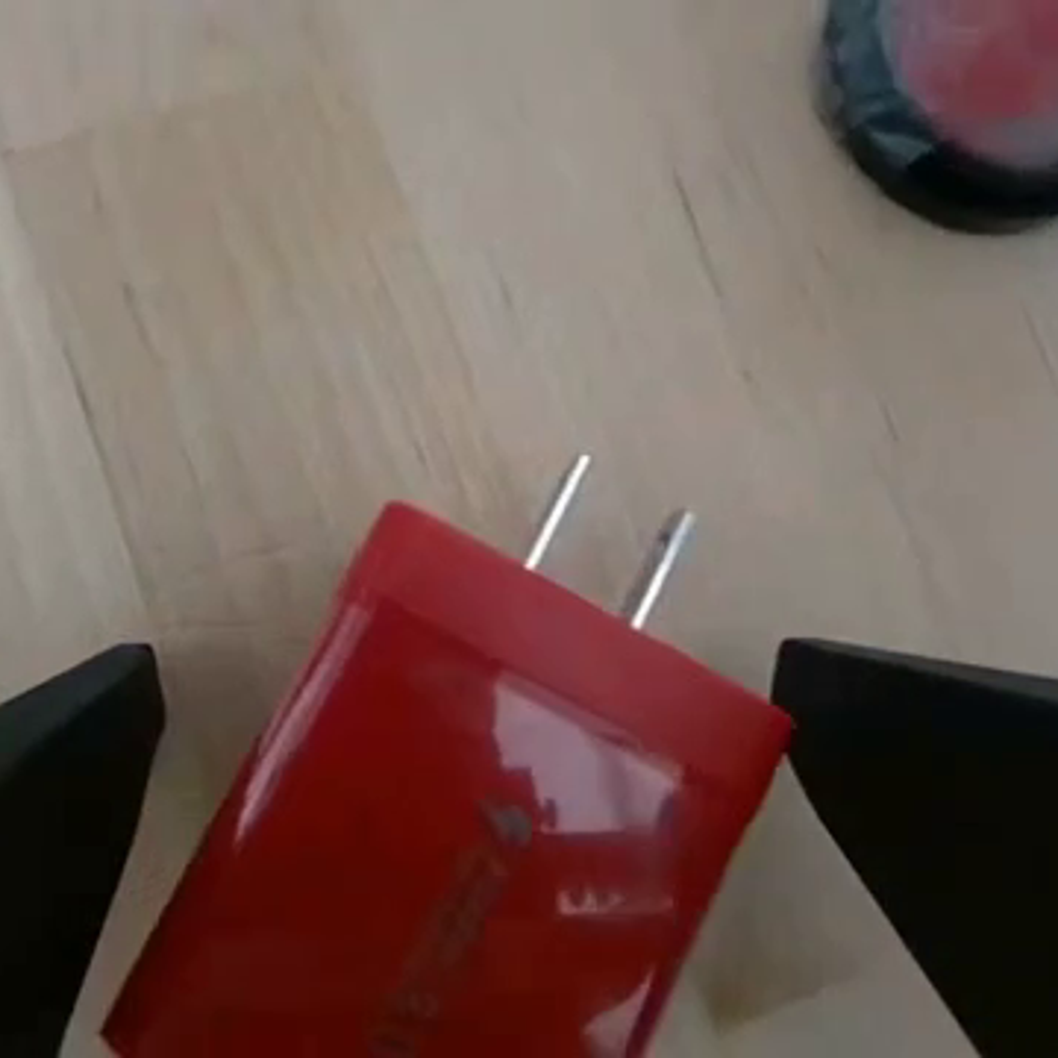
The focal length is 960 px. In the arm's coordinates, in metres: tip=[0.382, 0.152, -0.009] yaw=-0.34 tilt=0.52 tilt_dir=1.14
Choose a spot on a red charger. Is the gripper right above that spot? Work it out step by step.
Red charger: at (445, 891)
Going straight down, the gripper lands at: (480, 688)
Gap right in the image ≈ -0.007 m
Gap up in the image ≈ -0.017 m
Image right, in the arm's axes = (cos(yaw), sin(yaw)) = (cos(-0.34), sin(-0.34)) = (0.943, -0.333)
Image up, in the arm's axes = (-sin(yaw), cos(yaw)) = (0.333, 0.943)
Move = gap right · image right + gap up · image up = -0.007 · (0.943, -0.333) + (-0.017) · (0.333, 0.943) = (-0.012, -0.014) m
Goal = tip + move = (0.382, 0.152) + (-0.012, -0.014) = (0.370, 0.138) m
Distance to move = √((-0.012)² + (-0.014)²) = 0.018 m
Lined up (within 0.02 m)? 0.018 < 0.02, so yes
